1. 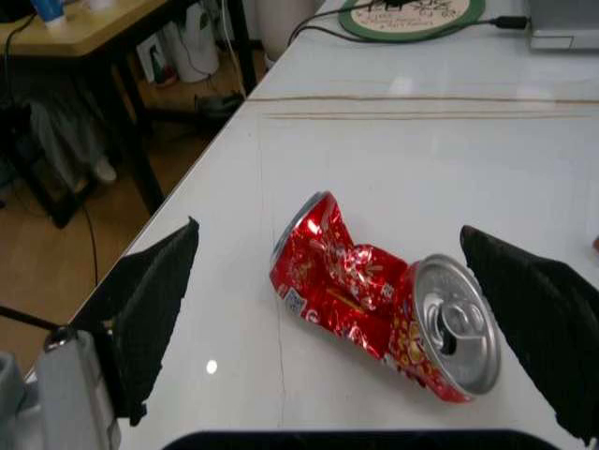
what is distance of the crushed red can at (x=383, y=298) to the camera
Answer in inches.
6.9
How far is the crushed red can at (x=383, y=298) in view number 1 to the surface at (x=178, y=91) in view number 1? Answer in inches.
95.5
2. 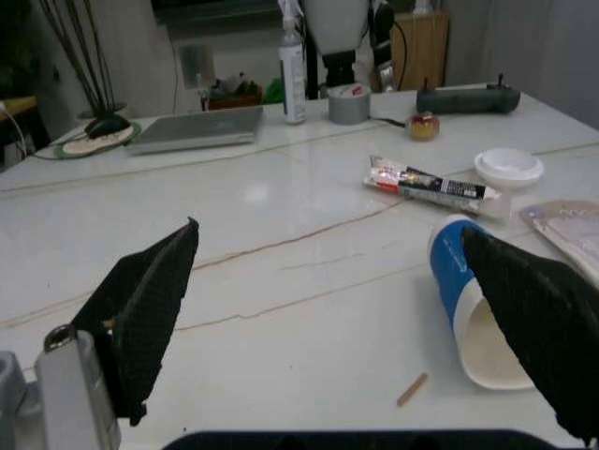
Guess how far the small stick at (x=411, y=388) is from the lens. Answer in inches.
10.1
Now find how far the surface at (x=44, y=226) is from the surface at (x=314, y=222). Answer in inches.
18.5
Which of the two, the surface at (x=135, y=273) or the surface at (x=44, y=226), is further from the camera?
surface at (x=44, y=226)
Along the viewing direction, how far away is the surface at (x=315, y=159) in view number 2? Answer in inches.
23.6
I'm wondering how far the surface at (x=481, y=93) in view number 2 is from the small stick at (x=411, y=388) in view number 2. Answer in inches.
24.7
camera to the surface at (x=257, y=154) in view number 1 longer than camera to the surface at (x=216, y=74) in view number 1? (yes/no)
no
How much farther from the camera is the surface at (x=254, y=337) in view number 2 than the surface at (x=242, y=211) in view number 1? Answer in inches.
1.9
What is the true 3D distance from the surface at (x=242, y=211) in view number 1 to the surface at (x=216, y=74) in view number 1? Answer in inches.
92.3
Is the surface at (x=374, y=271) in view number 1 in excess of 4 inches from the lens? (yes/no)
yes
